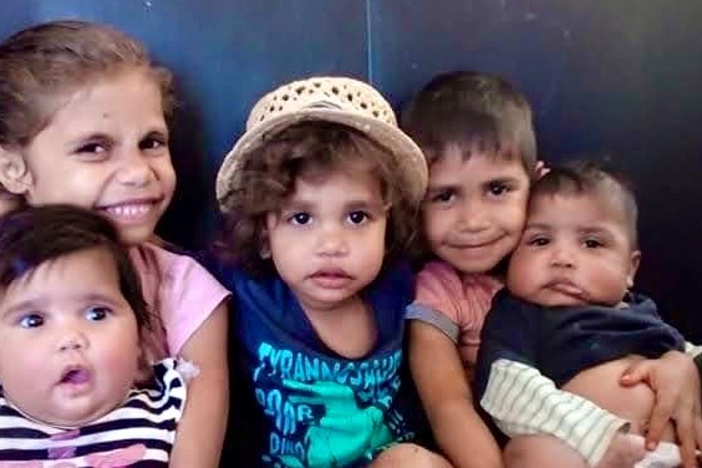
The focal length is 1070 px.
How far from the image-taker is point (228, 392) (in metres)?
1.24

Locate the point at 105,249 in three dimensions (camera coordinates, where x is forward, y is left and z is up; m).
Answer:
(1.13, 0.26, -0.02)

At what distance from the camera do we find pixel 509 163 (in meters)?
1.35

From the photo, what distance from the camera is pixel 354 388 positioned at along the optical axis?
1.26 metres

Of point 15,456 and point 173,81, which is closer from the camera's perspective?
point 15,456

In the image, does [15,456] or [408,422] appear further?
[408,422]

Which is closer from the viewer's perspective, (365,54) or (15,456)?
(15,456)

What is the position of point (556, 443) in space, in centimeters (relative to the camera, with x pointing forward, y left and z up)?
(116, -22, -23)

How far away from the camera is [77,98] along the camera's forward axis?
1.20 meters

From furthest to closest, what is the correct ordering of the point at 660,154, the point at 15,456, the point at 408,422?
the point at 660,154 > the point at 408,422 > the point at 15,456

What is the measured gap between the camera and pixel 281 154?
121 centimetres

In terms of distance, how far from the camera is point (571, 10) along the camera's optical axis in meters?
1.55

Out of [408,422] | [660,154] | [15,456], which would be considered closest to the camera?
[15,456]

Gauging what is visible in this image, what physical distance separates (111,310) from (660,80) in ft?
2.96

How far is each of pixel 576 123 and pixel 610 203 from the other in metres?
0.30

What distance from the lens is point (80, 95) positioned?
1.20 metres

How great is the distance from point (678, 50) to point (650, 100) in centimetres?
8

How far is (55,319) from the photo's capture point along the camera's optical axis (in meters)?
1.09

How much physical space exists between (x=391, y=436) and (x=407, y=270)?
214mm

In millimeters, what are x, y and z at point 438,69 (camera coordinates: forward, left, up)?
(1525, -125, 235)

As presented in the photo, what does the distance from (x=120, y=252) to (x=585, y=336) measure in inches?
21.5

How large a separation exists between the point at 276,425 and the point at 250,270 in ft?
0.62

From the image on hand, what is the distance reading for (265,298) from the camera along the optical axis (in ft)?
4.25
